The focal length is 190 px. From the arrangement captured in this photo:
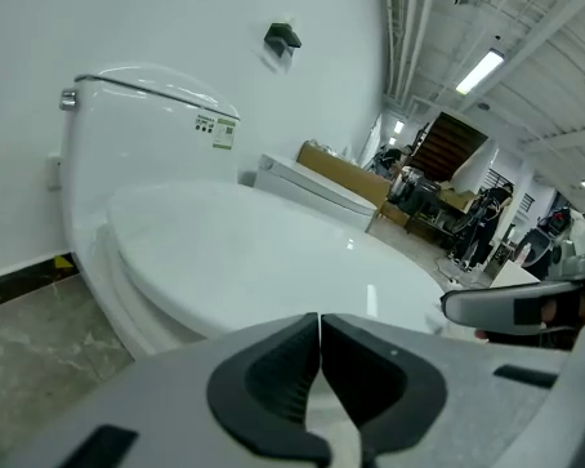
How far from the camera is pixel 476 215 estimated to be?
247.6 centimetres

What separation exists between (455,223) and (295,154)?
361.5 cm

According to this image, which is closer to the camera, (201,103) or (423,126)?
(201,103)

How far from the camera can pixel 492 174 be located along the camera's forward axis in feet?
10.096

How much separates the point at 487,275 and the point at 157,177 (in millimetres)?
5050

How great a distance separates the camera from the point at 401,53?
1.874 metres

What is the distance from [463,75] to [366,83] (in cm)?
167.0

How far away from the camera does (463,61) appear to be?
4.705 feet

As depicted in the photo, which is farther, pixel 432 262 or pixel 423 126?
pixel 423 126

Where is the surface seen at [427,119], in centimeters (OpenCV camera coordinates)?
(320.3, -278.2, 356.8)

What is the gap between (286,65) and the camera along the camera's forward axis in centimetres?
86.1

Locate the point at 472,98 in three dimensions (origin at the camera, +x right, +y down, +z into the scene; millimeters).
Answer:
(2989, -2293, 2011)

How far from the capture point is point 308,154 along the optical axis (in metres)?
1.570

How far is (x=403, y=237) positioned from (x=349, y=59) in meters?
2.606

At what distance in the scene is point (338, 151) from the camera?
8.579 ft

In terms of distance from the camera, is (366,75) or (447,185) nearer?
(366,75)

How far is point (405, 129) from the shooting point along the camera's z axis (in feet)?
13.530
